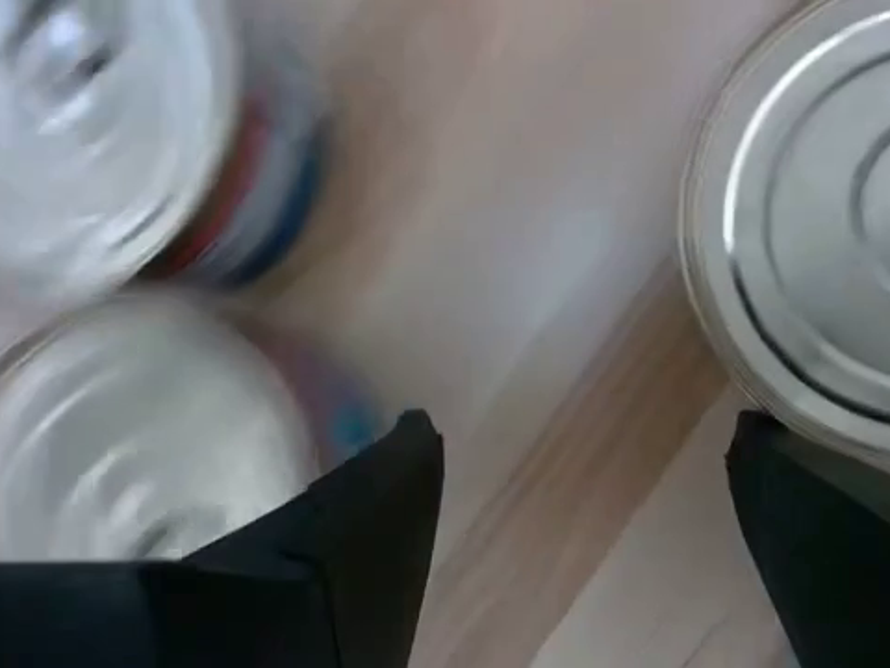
For the hand to aim right at the silvery lid at (84, 86), up or down according to its camera?
A. down
B. up
B
Is the round can at (162, 416) less than 5 cm away from the gripper tips or not?
A. Yes
B. No
B
How far back from the lens is the silvery lid at (84, 86)?
A. 23.3 cm
B. 46.5 cm
C. 11.7 cm
C
Must the jaws be moved left so they line up with the silvery lid at (84, 86)?
A. Yes
B. No
A
